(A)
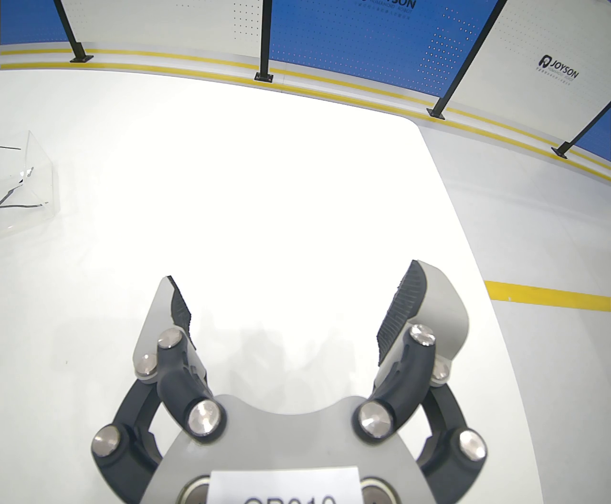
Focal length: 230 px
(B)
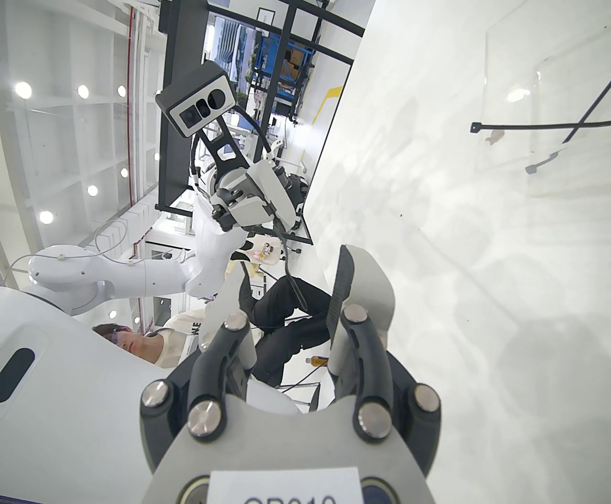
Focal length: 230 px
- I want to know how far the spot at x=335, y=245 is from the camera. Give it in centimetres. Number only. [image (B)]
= 39
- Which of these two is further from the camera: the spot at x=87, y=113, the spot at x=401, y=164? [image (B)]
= spot at x=87, y=113
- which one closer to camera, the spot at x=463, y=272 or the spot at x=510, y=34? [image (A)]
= spot at x=463, y=272
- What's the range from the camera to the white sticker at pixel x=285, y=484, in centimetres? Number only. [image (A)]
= 5
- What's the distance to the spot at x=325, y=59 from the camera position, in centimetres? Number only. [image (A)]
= 140
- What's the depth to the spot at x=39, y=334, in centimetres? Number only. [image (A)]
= 17
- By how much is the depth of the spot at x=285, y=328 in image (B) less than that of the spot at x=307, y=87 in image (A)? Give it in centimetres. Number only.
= 59
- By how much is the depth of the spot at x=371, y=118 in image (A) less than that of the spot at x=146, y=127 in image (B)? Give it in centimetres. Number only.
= 346
